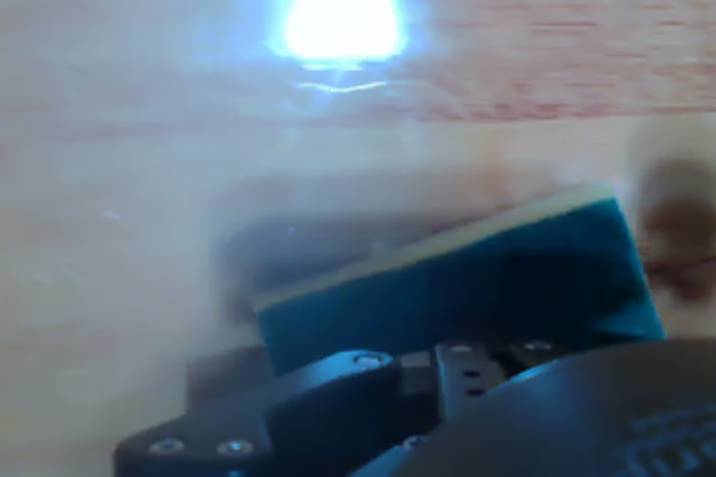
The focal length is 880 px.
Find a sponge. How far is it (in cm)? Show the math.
Location: (531, 274)
Edges: (256, 318), (639, 260)
Size in the image = √((639 − 256)² + (318 − 260)²) = 387 px
Real size ≈ 8.9 cm
Distance from the camera = focal length × real size / size in the image = 880 × 8.9 / 387 = 20.2 cm
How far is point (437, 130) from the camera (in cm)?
23.9
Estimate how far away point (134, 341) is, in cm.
23.8
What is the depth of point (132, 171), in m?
0.237
